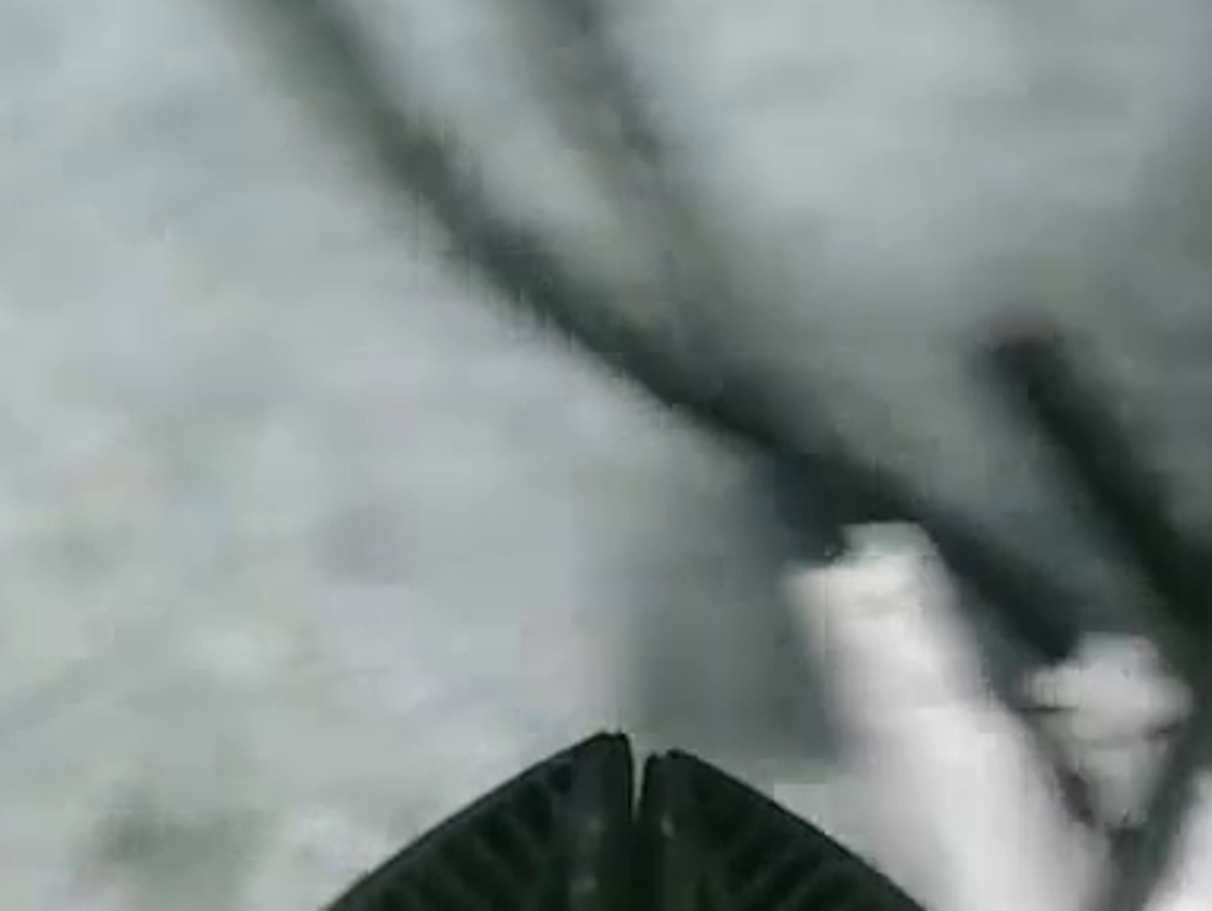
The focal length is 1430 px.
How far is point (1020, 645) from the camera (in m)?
0.121
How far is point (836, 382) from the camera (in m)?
0.110
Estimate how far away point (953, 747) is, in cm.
12.0
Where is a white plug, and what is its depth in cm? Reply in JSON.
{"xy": [972, 833], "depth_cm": 11.9}
